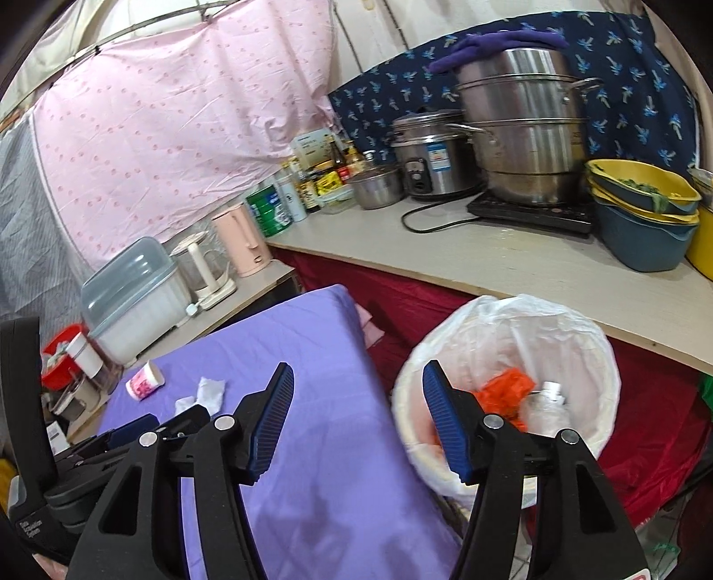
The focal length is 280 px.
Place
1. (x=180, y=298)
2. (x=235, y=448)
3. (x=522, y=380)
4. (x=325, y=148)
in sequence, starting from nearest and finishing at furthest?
(x=235, y=448)
(x=522, y=380)
(x=180, y=298)
(x=325, y=148)

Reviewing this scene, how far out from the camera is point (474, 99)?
1.243 ft

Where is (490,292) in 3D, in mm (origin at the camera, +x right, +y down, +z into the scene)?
(189, -10, 363)

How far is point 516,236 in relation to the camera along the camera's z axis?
17.90 inches

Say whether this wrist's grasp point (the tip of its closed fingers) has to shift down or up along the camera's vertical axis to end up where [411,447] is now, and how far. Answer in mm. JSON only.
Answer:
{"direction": "down", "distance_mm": 104}

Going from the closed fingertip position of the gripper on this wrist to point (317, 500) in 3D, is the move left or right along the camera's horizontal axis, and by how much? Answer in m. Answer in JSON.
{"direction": "left", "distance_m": 0.044}

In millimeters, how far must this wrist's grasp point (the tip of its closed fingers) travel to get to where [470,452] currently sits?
71

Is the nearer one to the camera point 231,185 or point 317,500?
point 317,500

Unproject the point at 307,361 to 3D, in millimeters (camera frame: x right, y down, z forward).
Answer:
(-80, 96, 420)

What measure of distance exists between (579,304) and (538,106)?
0.329 m

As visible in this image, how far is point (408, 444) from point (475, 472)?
200 mm

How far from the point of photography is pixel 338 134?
1175 millimetres

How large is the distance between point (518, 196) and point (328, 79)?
1110 mm

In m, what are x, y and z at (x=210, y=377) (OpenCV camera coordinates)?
(-0.279, 0.146, 0.451)

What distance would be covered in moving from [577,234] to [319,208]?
37.38 inches

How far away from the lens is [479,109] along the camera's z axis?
0.387 meters

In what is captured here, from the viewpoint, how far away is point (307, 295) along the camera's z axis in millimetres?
592

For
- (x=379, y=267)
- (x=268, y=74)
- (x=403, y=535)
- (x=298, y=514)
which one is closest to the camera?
(x=403, y=535)

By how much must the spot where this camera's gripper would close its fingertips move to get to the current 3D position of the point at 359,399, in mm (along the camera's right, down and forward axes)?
(0, 89, 205)

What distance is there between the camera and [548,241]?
0.408 metres

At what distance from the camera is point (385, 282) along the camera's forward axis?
670 millimetres

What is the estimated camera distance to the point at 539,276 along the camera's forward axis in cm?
34.6

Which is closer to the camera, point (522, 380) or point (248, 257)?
point (522, 380)

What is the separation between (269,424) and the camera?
0.272 ft

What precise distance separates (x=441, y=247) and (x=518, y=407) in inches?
12.89

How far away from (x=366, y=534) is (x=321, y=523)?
48 millimetres

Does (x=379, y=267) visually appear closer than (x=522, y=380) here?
No
